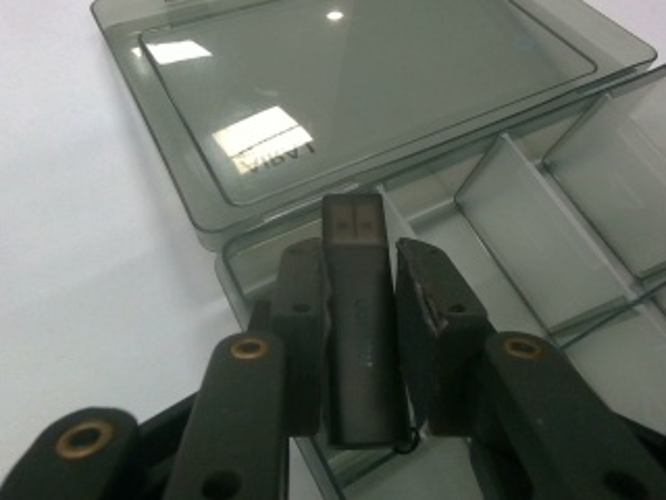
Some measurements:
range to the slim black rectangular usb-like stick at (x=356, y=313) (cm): 9.4
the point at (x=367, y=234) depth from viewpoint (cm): 10.1
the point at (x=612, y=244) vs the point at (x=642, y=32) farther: point at (x=642, y=32)
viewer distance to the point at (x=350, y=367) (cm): 8.8
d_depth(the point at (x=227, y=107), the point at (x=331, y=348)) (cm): 9.7
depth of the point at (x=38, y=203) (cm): 15.8
